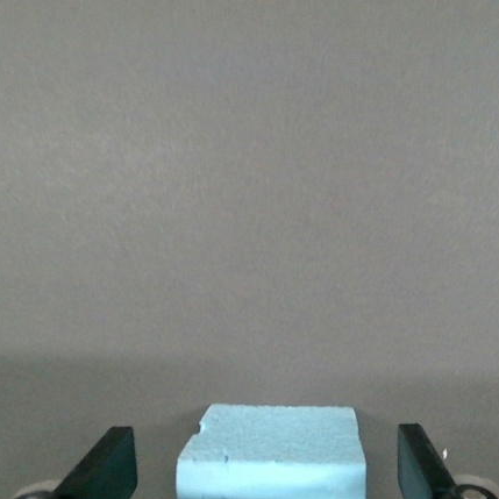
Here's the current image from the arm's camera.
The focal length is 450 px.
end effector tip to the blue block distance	2.4 cm
